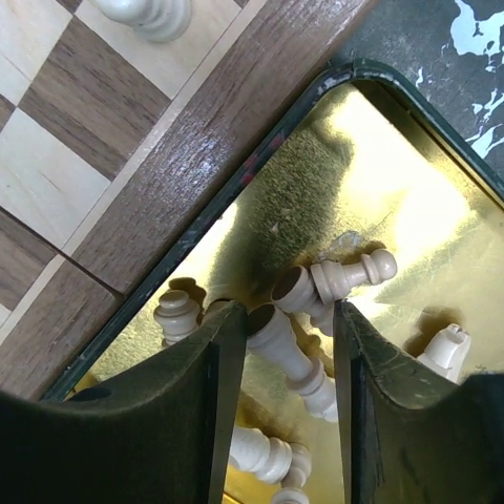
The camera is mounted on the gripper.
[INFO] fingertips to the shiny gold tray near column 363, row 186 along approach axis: 0.03 metres.
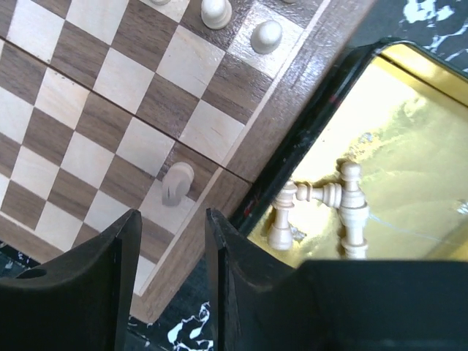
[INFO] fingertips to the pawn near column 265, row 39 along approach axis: 0.06 metres.
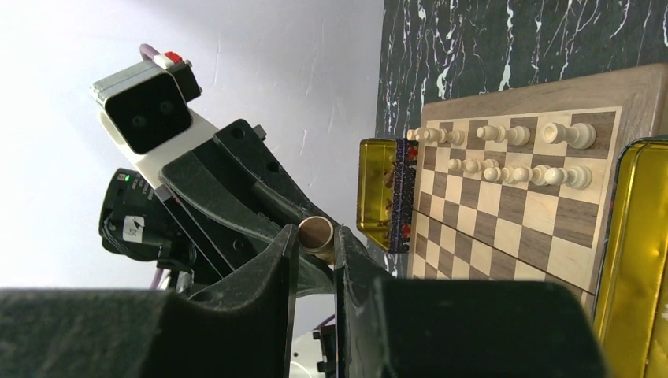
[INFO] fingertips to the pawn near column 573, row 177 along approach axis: 0.07 metres.
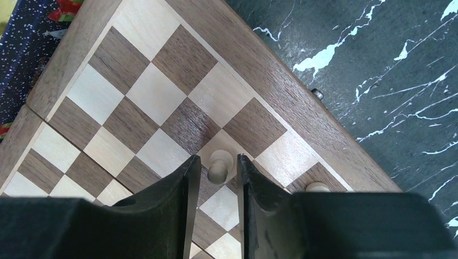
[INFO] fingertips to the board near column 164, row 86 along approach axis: 0.04 metres.
